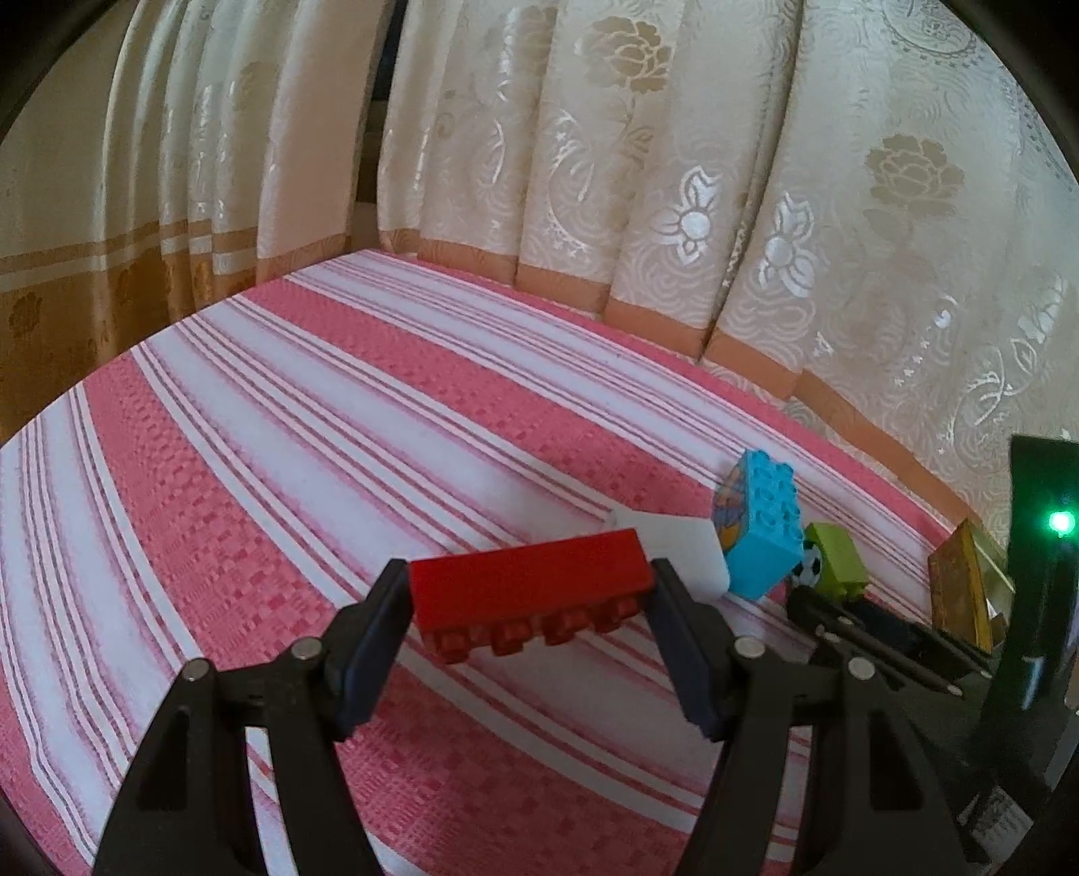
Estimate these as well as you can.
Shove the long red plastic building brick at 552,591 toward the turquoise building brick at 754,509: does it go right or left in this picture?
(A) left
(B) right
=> (B)
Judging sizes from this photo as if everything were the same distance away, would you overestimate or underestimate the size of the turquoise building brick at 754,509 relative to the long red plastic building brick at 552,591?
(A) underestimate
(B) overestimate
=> (A)
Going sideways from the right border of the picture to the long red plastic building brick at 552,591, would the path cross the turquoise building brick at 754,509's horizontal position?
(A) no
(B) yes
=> (B)
